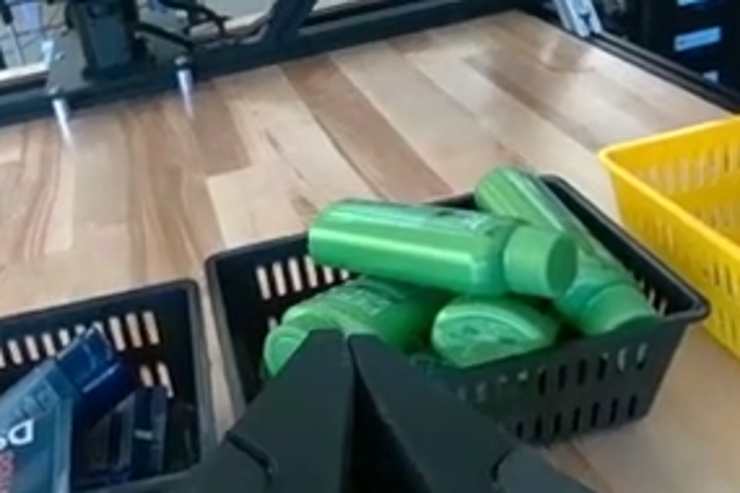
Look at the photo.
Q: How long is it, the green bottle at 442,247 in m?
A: 0.099
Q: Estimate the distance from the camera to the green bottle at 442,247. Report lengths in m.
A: 0.291
